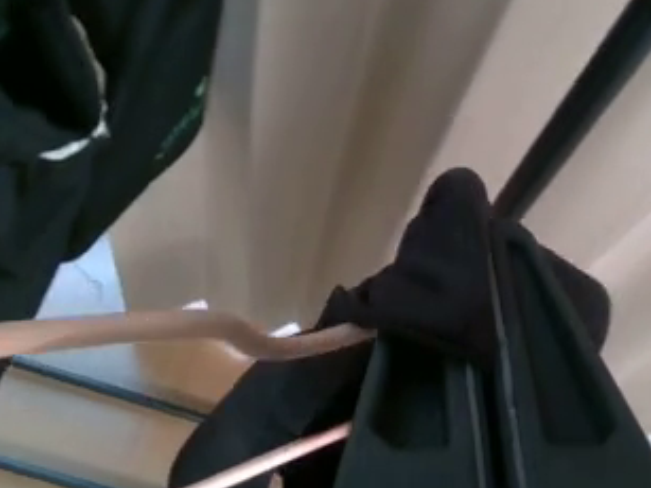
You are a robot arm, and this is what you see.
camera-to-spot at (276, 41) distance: 27.1in
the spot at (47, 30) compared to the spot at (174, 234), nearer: the spot at (47, 30)
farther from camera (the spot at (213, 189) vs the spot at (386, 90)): the spot at (213, 189)
